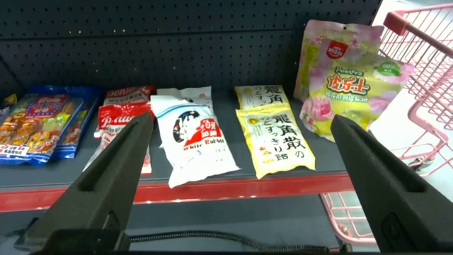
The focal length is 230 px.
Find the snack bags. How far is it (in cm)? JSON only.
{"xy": [275, 138], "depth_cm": 48.6}
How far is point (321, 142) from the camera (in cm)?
51.4
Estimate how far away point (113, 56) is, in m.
0.550
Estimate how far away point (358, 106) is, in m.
0.454
